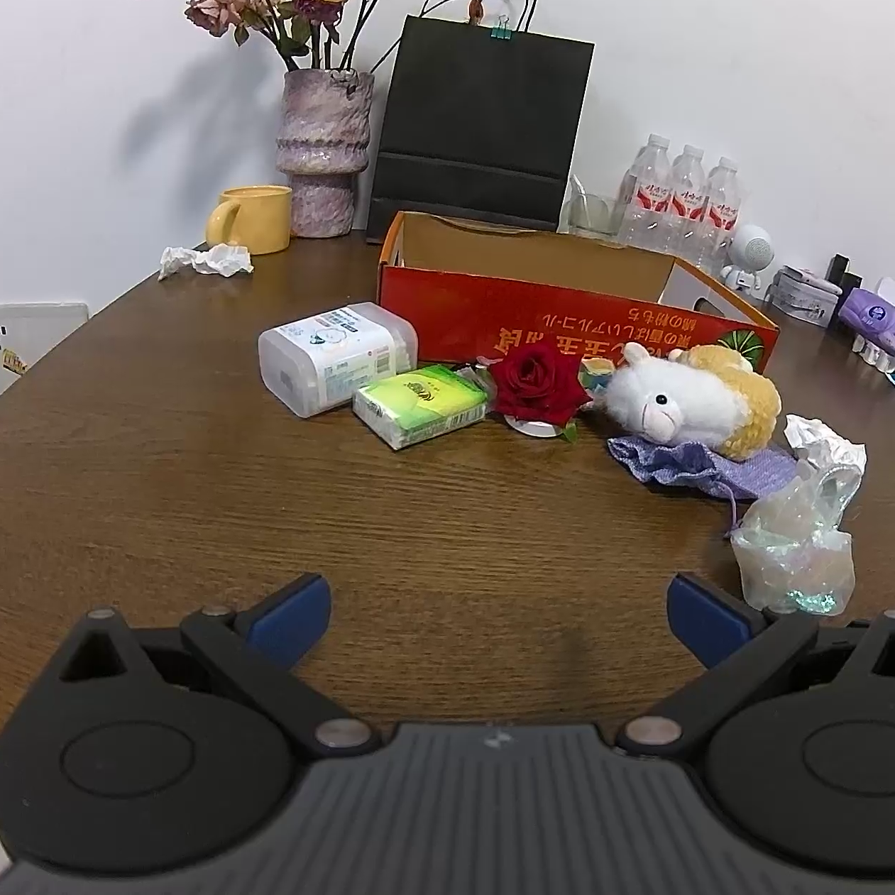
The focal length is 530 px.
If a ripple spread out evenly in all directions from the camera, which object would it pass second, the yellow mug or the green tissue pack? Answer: The yellow mug.
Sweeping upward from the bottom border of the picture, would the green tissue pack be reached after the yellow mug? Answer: No.
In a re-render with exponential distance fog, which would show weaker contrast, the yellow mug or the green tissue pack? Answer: The yellow mug.
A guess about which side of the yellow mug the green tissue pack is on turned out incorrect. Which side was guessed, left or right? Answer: Left.
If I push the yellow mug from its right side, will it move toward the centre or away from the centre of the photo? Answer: Away from the centre.
